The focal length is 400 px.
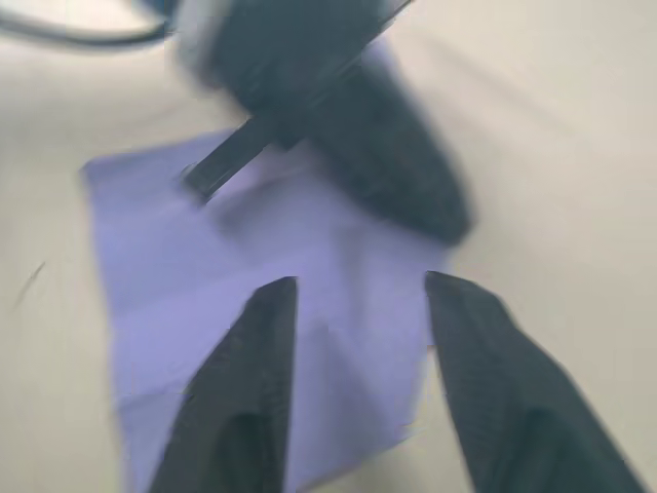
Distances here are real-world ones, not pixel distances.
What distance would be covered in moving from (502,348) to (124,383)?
0.104 meters

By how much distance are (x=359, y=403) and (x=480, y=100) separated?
0.149 m

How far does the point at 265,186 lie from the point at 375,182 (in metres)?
0.044

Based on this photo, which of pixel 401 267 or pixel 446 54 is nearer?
pixel 401 267

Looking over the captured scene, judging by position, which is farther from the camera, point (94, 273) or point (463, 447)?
point (94, 273)

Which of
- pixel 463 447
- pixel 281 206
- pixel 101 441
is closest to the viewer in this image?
pixel 463 447

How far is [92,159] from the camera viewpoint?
0.517ft

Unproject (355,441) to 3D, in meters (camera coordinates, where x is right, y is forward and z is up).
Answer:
(0.007, 0.107, -0.053)

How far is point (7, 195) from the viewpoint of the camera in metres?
0.149

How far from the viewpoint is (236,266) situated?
136 mm

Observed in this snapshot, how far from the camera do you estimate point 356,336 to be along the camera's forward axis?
12.3cm

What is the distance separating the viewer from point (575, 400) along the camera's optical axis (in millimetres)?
59

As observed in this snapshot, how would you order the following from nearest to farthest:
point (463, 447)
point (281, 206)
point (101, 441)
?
point (463, 447), point (101, 441), point (281, 206)

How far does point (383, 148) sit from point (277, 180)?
44 mm

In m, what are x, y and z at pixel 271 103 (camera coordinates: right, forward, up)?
(-0.018, 0.125, 0.044)

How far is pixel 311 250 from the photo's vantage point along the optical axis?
0.458 ft

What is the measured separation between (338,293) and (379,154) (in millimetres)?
47

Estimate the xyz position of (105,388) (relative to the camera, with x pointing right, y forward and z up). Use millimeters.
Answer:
(-65, 115, -42)

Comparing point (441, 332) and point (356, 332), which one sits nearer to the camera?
point (441, 332)

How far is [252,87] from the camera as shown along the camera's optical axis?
0.123m

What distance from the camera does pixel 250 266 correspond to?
5.35 inches

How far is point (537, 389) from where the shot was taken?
0.059 meters

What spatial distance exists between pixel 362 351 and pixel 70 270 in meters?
0.101
